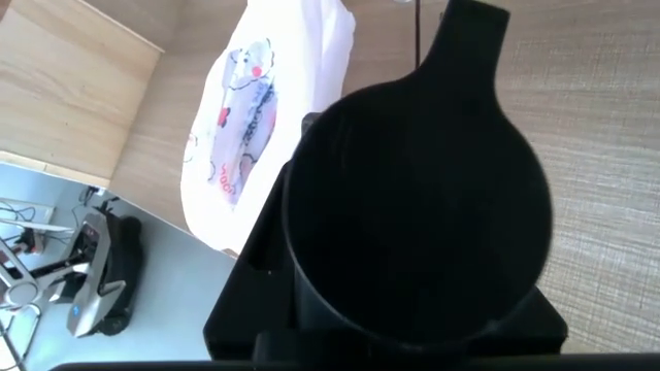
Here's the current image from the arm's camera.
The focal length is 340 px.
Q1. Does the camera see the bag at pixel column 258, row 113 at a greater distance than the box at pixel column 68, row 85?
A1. No

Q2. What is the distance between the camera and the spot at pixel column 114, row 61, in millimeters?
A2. About 687 mm

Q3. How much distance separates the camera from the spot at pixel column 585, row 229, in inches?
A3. About 10.0 in

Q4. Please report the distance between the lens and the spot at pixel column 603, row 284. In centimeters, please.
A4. About 23.9 cm

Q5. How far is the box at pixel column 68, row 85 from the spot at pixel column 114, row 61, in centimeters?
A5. About 9.9 cm

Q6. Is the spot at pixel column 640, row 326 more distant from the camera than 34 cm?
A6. No

